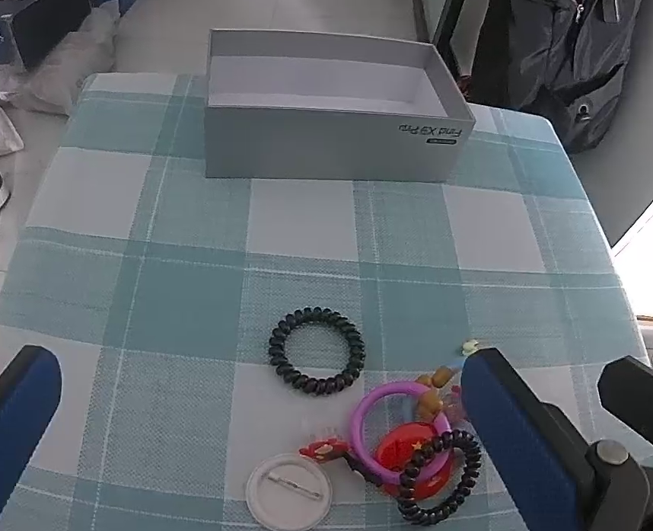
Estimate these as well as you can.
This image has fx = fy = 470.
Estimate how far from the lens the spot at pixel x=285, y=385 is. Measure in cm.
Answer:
24.4 centimeters
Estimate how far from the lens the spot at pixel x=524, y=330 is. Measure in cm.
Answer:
29.0 centimeters
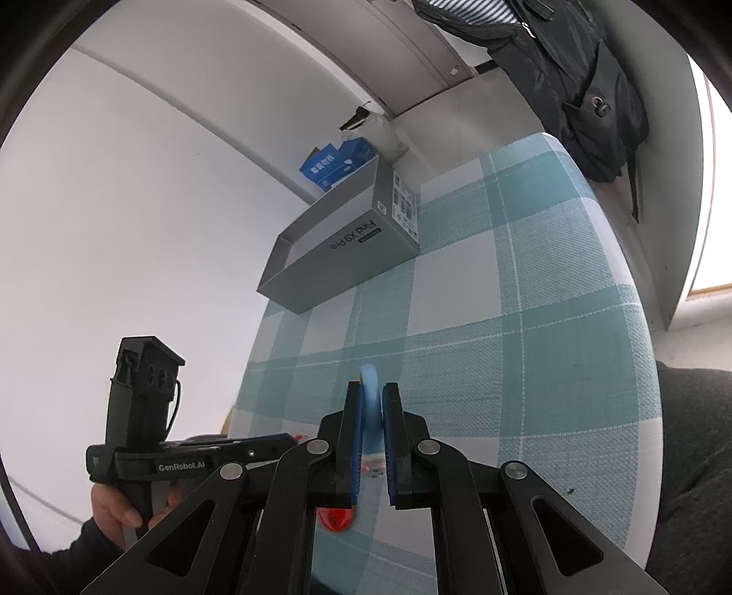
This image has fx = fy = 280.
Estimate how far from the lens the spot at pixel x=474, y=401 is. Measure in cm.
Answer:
14.7 centimeters
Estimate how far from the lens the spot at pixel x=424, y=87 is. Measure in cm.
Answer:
169.0 centimeters
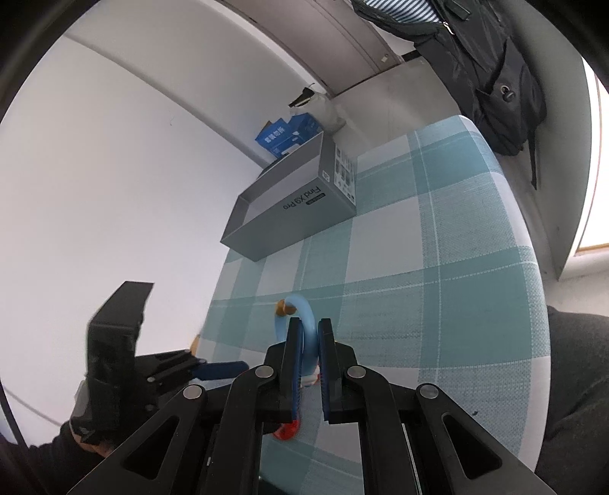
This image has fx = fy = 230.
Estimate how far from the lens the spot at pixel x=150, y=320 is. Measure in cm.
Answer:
81.5 centimeters
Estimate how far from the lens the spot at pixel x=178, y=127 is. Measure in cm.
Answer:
94.7 centimeters
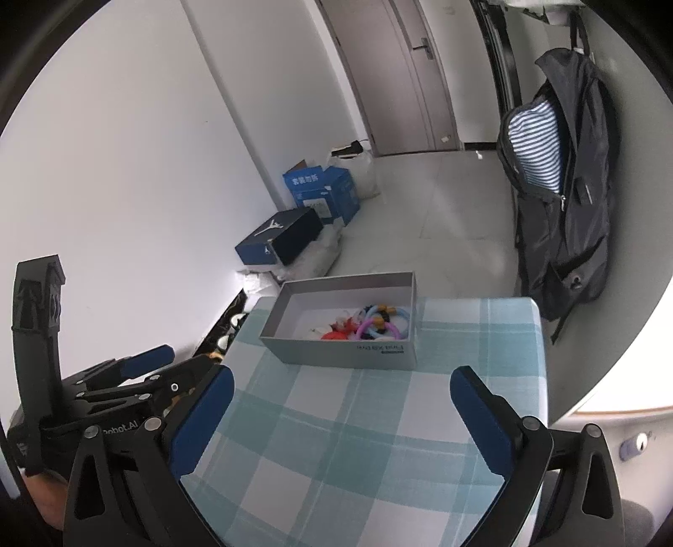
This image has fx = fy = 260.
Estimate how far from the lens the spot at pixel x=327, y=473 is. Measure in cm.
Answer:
22.0 centimeters
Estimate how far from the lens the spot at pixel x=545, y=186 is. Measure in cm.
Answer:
26.1 centimeters
